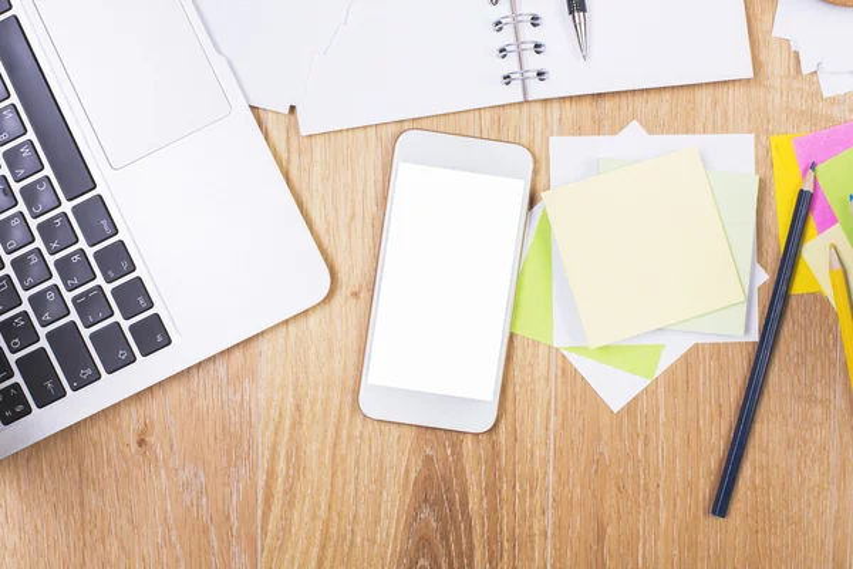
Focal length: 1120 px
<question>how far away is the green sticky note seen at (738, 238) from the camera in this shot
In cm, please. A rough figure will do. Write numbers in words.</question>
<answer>Fifty-three centimetres</answer>
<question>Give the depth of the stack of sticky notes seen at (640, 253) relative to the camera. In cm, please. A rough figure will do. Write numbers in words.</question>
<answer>Fifty-three centimetres</answer>
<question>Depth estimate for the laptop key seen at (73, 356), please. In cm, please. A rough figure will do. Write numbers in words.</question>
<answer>Forty-nine centimetres</answer>
